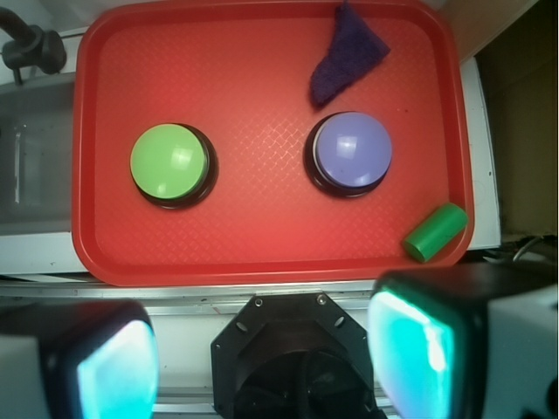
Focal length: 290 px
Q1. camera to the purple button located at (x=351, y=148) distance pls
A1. 26.4 centimeters

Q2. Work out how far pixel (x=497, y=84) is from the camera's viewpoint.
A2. 29.5 centimeters

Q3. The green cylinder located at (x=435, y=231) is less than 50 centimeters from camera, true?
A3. yes

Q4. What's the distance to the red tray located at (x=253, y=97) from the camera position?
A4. 30.2 centimeters

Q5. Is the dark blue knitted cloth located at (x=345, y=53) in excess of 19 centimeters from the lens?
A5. yes

